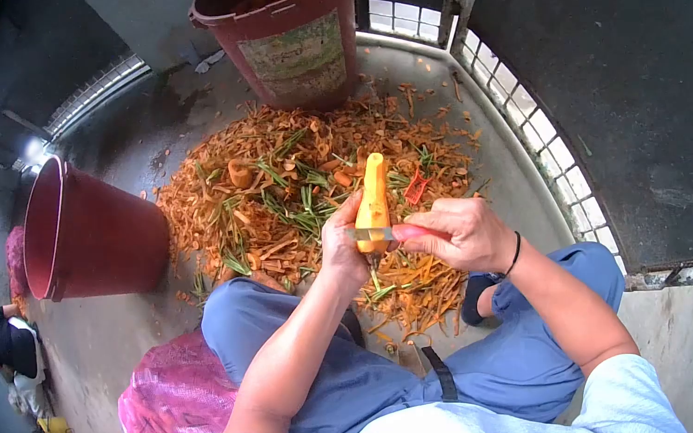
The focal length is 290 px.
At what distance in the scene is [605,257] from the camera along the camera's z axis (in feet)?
0.97

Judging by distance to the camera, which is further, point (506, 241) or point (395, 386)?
point (395, 386)

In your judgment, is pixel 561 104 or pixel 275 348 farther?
pixel 561 104

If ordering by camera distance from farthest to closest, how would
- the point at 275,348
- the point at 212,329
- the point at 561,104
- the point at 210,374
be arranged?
the point at 210,374
the point at 561,104
the point at 212,329
the point at 275,348

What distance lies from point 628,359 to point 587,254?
181 mm

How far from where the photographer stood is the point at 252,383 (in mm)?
303

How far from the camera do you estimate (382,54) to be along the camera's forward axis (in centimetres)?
101.1

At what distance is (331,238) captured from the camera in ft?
1.17

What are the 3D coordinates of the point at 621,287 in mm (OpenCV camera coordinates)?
(427, 108, 280)

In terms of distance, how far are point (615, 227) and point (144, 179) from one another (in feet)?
5.60

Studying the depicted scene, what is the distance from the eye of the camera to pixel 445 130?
897mm

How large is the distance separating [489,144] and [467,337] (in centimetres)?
64.0

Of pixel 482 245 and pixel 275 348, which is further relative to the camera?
pixel 275 348

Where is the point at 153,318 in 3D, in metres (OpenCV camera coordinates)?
(-0.776, 0.381, 0.883)

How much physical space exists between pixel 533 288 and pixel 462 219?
12.9cm

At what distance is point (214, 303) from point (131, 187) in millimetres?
1067

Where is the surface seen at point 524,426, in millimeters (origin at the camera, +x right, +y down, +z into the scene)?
(183, 226, 197)

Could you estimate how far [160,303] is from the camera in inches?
35.19

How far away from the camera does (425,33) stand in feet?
2.98

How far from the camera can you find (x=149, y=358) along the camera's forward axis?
0.73 metres

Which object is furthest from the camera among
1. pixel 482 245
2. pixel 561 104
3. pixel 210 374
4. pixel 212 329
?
pixel 210 374

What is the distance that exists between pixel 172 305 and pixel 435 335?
0.93 m

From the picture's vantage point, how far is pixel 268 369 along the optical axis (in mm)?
313
